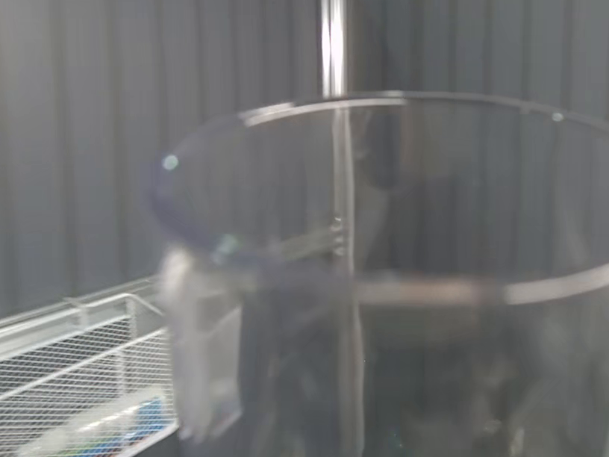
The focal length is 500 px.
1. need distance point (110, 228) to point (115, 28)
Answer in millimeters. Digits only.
211
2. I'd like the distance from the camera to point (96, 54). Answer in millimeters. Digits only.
590
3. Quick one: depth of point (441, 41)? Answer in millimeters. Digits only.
716
